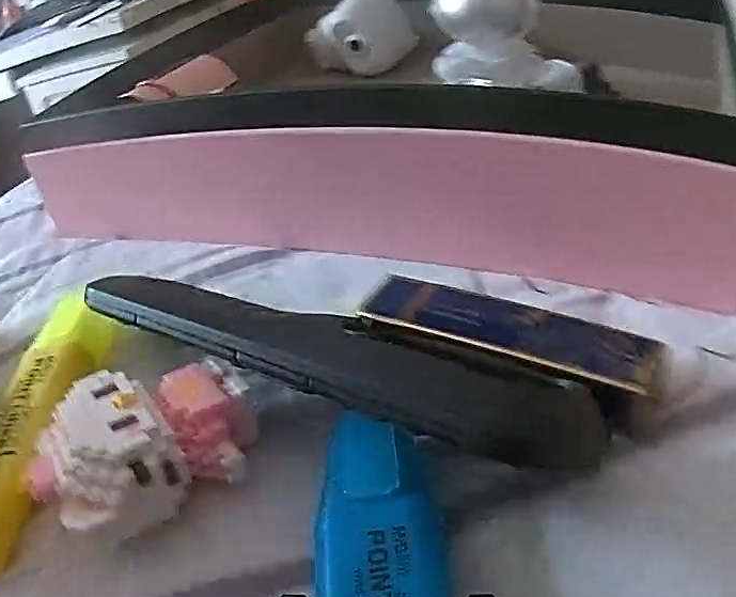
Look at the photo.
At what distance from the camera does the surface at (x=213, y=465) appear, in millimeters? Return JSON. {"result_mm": 140}
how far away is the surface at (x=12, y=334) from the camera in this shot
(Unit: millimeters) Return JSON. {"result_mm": 216}
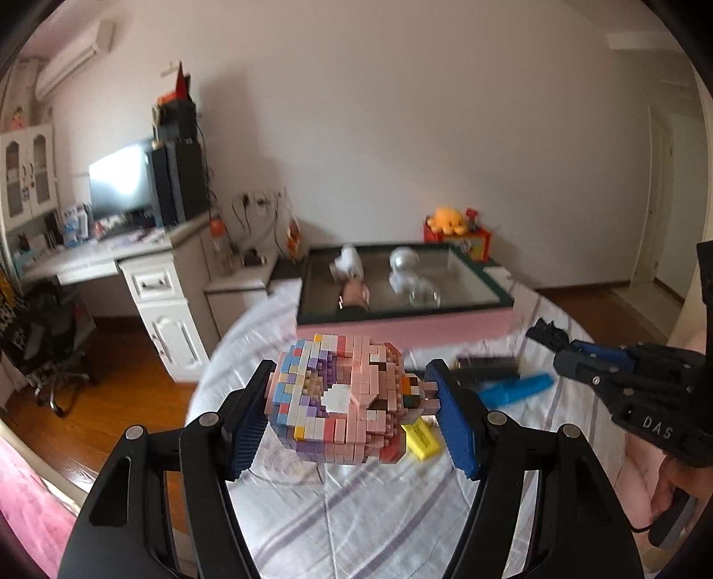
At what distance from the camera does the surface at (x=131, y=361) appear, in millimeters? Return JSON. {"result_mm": 1216}
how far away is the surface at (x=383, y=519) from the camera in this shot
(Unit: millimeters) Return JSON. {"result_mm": 148}
